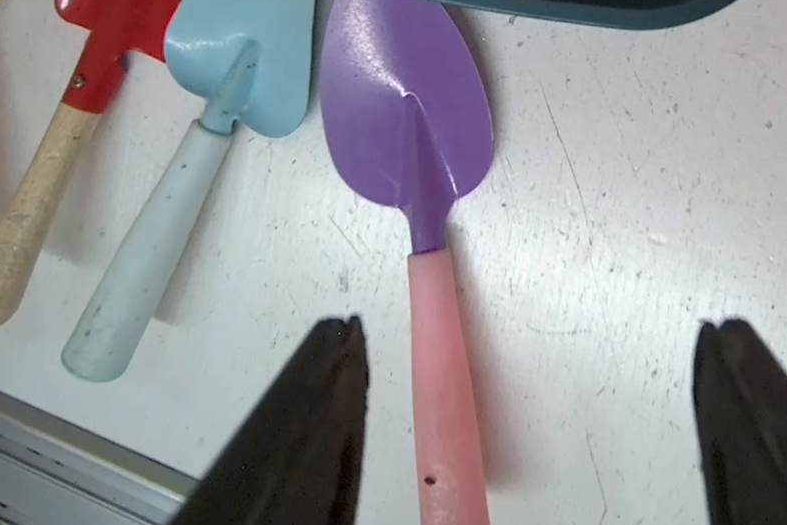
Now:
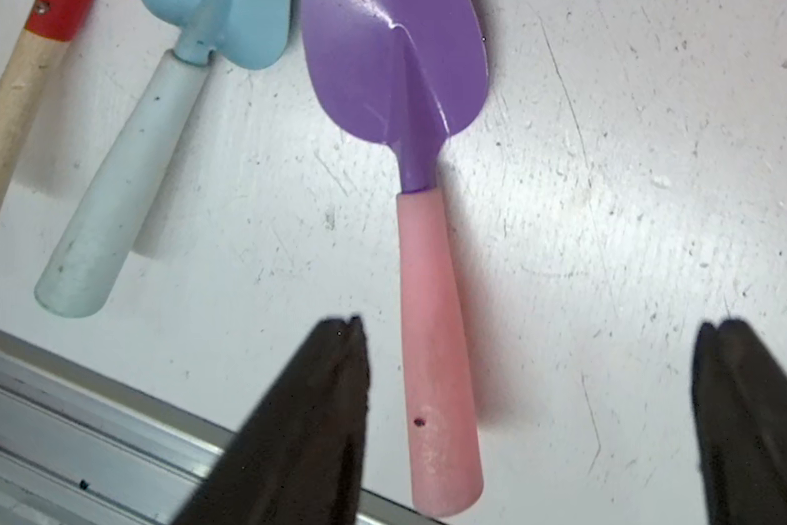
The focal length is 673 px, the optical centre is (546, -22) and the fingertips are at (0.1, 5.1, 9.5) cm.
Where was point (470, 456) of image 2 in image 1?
[479, 515]
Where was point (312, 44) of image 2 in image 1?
[329, 112]
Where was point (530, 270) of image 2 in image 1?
[535, 328]
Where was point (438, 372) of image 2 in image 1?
[447, 430]
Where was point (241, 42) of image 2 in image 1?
[263, 112]
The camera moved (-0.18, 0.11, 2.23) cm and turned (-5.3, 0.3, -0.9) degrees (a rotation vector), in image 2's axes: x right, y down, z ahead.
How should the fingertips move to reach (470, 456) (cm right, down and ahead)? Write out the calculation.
Same point in image 1: (479, 515)
Lens distortion: small
Without the rotation = (479, 515) rotated by (5.3, -0.3, 0.9) degrees = (472, 419)
Parallax in y = 419 - 456 = -37 px
Pixels from centre = 419 - (-22) = 441 px
Depth = (focal length · move down - pixels from centre · move ahead) / parallax = (673 · 0.11 - 441 · 2.23) / (-37) = (74.03 - 983.43) / (-37) = -909.4 / (-37) = 24.6 cm
Right of the camera ≈ -2.8 cm
Down from the camera ≈ 16.3 cm
From the fingertips = (right, down, depth) - fingertips = (-2.8, 16.3, 24.6) - (0.1, 5.1, 9.5) = (-2.9, 11.2, 15.1) cm
Between the fingers? no
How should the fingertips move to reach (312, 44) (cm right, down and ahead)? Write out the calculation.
Same point in image 1: (329, 112)
Lens distortion: small, but non-square pixels can throw off triangulation
Depth ≈ 26.0 cm
Right of the camera ≈ -9.0 cm
Down from the camera ≈ 2.4 cm
From the fingertips = (right, down, depth) - fingertips = (-9.0, 2.4, 26.0) - (0.1, 5.1, 9.5) = (-9.1, -2.7, 16.5) cm
Between the fingers? no
